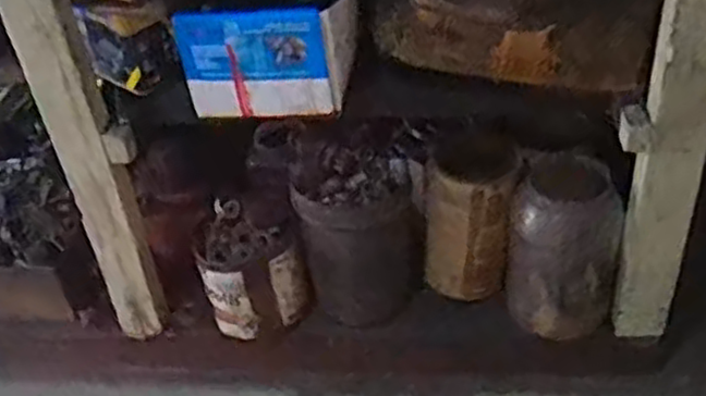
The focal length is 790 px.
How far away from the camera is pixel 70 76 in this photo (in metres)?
0.933

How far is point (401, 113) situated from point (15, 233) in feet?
1.915

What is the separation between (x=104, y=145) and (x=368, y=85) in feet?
1.229

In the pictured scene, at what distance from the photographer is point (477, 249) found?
3.694 ft

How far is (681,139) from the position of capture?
91.7 cm

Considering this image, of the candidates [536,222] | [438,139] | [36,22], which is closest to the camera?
[36,22]

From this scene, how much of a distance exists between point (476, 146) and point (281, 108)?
0.315 metres

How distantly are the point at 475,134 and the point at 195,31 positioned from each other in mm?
440

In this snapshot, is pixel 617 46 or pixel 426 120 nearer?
pixel 617 46

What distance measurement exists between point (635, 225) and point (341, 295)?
41.8cm

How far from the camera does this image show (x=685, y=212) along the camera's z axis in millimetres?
982

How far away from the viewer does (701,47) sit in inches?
32.99

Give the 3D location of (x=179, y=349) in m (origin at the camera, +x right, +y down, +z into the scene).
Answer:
(-0.266, 0.233, 1.210)

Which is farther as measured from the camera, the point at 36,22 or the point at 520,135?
the point at 520,135

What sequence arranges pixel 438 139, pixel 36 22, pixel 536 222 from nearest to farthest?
pixel 36 22, pixel 536 222, pixel 438 139

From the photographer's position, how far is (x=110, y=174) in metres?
1.020

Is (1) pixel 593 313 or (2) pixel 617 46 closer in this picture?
(2) pixel 617 46

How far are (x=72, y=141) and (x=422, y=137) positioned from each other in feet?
1.550

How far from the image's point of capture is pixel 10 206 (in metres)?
1.171

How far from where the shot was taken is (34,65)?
92.6 centimetres

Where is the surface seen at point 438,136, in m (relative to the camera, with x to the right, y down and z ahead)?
(0.123, -0.088, 1.133)

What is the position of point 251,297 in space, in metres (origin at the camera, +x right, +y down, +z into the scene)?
(-0.150, 0.147, 1.163)

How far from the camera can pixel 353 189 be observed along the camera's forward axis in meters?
1.050
